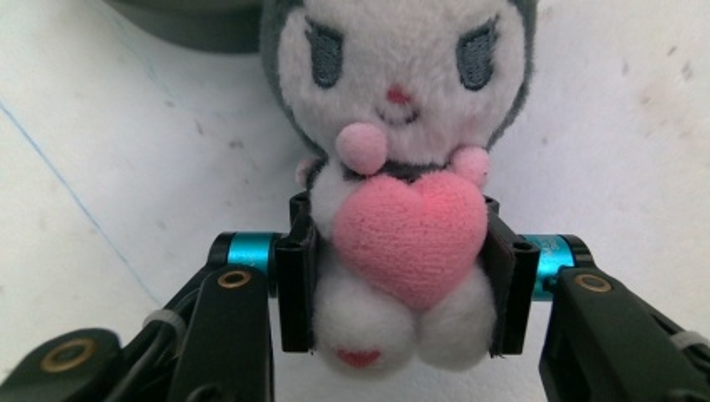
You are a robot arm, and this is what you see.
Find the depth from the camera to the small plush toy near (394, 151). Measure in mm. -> 60 millimeters
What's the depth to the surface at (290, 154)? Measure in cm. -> 13.4 centimeters
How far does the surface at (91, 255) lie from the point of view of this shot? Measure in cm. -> 13.6 centimeters
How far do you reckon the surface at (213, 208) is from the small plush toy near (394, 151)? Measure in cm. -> 9.6 centimeters
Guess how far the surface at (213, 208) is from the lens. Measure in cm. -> 13.4 centimeters
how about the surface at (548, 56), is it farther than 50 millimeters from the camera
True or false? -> true
